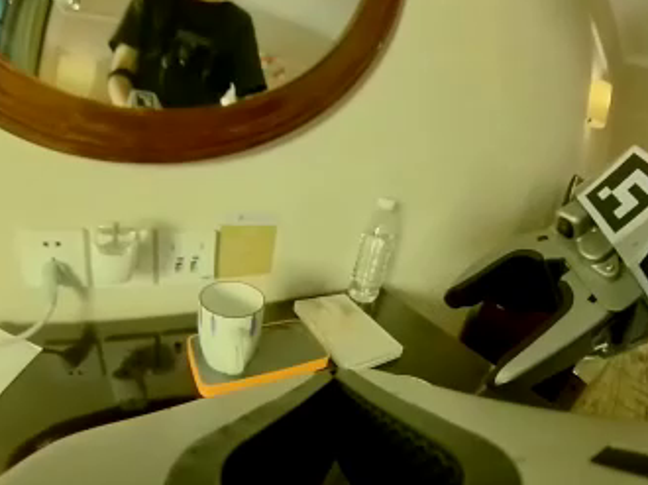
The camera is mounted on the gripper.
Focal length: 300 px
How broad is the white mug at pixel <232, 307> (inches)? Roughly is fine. about 3 inches
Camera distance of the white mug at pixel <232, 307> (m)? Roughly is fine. about 0.36 metres
